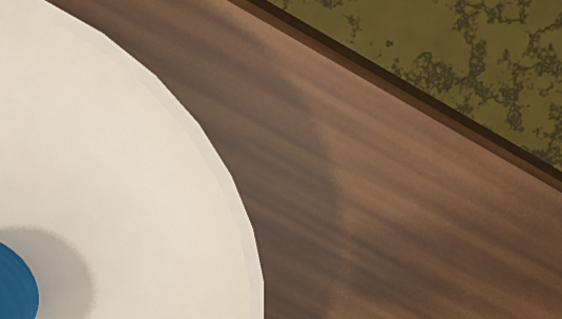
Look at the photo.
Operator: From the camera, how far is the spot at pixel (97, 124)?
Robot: 15.5 centimetres
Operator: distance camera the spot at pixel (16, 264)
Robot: 16.6 centimetres
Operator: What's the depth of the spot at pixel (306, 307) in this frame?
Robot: 18.0 centimetres
